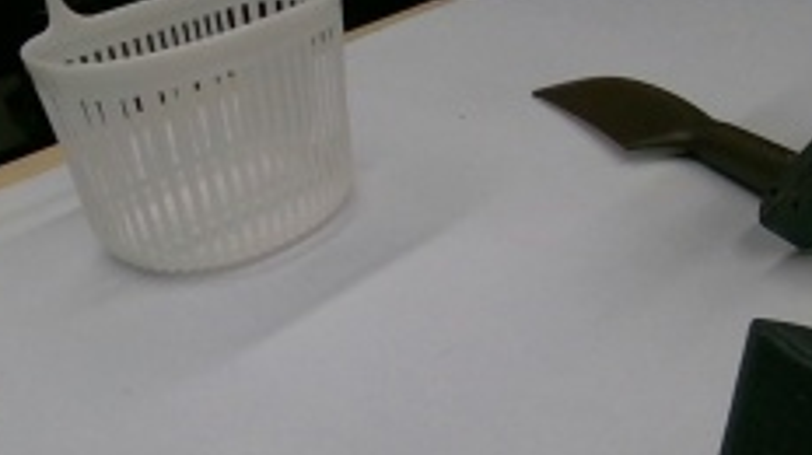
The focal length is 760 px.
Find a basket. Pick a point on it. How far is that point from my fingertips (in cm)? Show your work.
Where the fingertips would meet: pixel (365, 357), depth ~ 11.2 cm
Basket: pixel (190, 78), depth ~ 27.9 cm
Forward = object depth - fingertip depth = 27.9 - 11.2 = 16.7 cm
Right of the fingertips ~ -4.9 cm
Down from the fingertips ~ -10.0 cm
Distance = sqrt(forward**2 + right**2 + down**2) = sqrt(16.7**2 + (-4.9)**2 + (-10.0)**2) = 20.1 cm
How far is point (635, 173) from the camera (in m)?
0.35
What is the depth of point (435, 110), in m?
0.45
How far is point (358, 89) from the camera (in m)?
0.50
